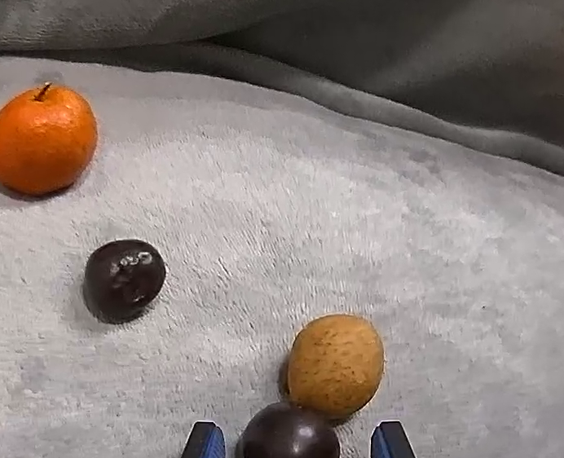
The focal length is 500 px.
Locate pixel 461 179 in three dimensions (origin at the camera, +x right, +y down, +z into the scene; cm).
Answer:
(9.3, -2.8, 25.1)

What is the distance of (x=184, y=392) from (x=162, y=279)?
34 millimetres

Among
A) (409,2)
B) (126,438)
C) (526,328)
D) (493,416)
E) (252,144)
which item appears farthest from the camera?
(409,2)

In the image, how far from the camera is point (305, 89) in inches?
10.36

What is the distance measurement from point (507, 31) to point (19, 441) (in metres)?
0.291

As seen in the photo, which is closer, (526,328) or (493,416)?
(493,416)

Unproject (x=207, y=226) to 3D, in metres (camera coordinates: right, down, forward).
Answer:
(-0.026, -0.001, 0.174)

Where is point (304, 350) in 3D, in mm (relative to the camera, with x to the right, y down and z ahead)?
(6, 32, 131)

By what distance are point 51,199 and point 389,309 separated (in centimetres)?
12.4

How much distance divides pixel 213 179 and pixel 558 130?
24.7 cm

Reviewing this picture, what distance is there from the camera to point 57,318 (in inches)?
5.18

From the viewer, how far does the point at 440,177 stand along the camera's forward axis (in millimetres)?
245

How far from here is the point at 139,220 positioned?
0.167m

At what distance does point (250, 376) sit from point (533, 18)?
0.800ft

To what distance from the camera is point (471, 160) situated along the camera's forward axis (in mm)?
270

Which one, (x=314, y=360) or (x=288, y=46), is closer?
(x=314, y=360)

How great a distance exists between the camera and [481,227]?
226 millimetres

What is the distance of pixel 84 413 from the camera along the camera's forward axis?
114mm

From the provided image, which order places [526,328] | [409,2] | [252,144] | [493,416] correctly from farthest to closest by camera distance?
[409,2]
[252,144]
[526,328]
[493,416]

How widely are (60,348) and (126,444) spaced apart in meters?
0.033

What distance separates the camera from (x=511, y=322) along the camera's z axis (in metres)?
0.186

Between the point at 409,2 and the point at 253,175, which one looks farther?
the point at 409,2

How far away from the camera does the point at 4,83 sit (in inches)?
7.92
